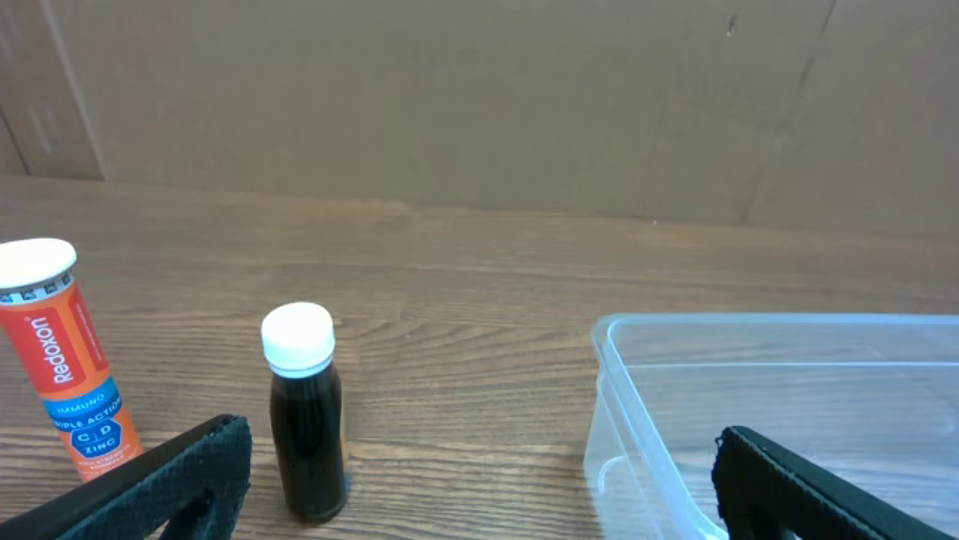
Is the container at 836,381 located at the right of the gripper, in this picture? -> yes
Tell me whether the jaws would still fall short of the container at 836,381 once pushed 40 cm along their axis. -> no
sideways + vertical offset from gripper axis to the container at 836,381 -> 21.9 cm right; 11.9 cm down
